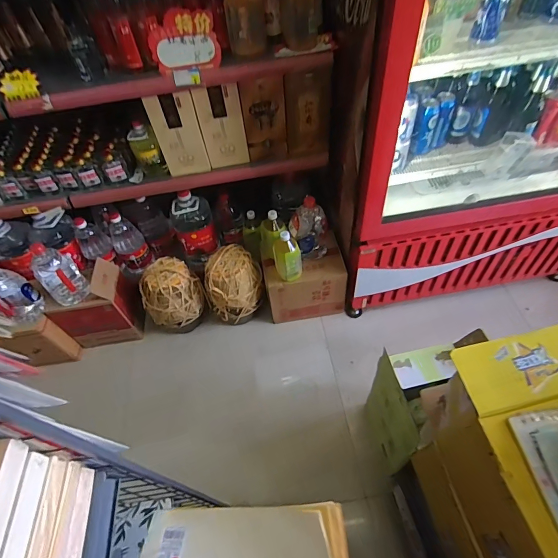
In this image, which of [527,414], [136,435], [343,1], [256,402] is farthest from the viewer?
[136,435]

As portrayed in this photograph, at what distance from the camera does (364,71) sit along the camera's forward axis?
85.2 centimetres

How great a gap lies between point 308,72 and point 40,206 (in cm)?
95.2

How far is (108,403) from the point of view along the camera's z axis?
1509 mm

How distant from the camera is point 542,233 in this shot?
4.130ft

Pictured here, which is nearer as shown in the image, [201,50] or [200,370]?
[201,50]

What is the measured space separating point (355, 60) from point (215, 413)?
1.194 m

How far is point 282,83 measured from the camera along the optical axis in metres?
1.024

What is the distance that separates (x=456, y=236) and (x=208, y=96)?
34.69 inches

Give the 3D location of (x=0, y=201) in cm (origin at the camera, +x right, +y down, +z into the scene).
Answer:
(-90.2, -25.1, 117.3)

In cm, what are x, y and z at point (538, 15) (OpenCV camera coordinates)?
(70.7, -71.8, 98.7)

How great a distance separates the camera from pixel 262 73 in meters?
0.995

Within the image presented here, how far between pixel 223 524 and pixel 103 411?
123.8 centimetres

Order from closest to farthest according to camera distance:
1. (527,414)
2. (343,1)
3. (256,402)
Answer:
(527,414)
(343,1)
(256,402)

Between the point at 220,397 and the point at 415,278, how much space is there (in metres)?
0.850

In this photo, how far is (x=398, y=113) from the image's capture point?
82.4 cm

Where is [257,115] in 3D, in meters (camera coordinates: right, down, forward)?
(-0.063, -0.487, 1.076)

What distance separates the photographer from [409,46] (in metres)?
0.716

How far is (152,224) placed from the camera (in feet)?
4.721

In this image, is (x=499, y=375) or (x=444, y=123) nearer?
(x=499, y=375)

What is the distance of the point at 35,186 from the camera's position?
1.162 metres

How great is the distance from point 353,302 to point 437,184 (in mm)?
517
